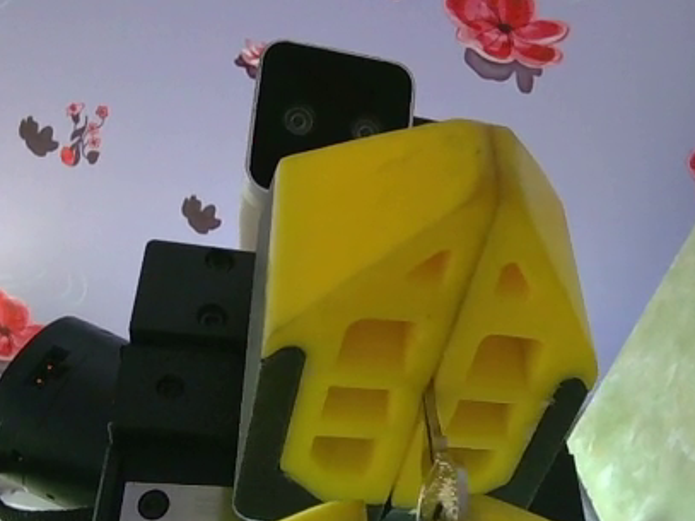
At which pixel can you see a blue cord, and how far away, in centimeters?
I can't find the blue cord in this picture.

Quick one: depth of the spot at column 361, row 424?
10.0 cm or so.

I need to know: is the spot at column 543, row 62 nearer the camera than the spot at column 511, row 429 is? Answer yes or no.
no

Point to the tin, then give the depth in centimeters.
I can't see the tin here.

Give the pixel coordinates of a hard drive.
This photo doesn't show any hard drive.

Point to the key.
column 432, row 439

